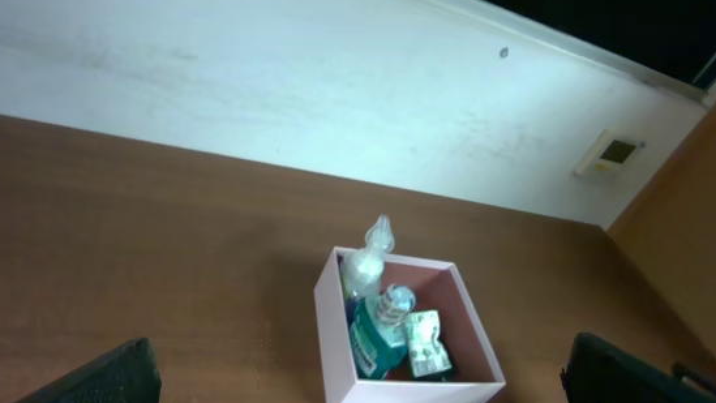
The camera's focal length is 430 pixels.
Q: Estimate the camera's range to pixel 643,59. In inches, please. Tell me briefly.
A: Approximately 34.9 inches.
Q: Find the distance between pixel 643,59 and pixel 646,360. In inches, please. Answer in a sentence.
A: That's roughly 24.3 inches.
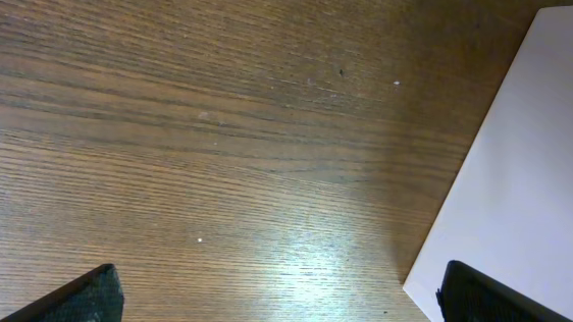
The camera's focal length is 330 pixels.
Q: Estimate the camera's range to pixel 265,58. In inches, please. Tell me briefly.
A: Approximately 5.9 inches.
Q: Find the distance between pixel 563,173 and pixel 49,246. In inches, please. Answer in a sentence.
A: That's roughly 9.5 inches.
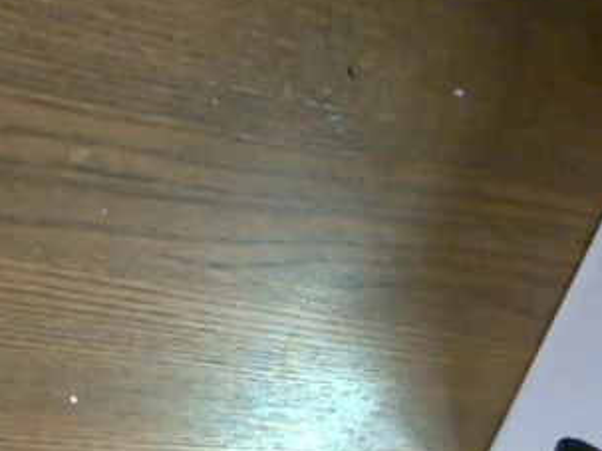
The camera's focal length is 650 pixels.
Q: Estimate the camera's range to pixel 253,332. In inches, please. Tell me briefly.
A: Approximately 7.1 inches.
Q: Find the distance between pixel 253,332 and pixel 434,18. In inches, please. Answer in a sentence.
A: That's roughly 3.8 inches.
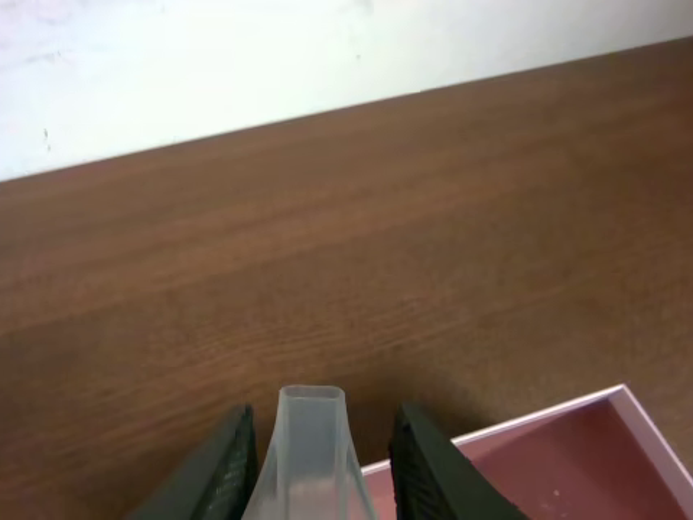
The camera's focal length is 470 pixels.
Q: Estimate the camera's range to pixel 194,361. In inches, please. Tell me briefly.
A: Approximately 11.6 inches.
Q: Find the distance between pixel 194,361 and pixel 439,304. In inches, please. Answer in a sentence.
A: That's roughly 6.7 inches.
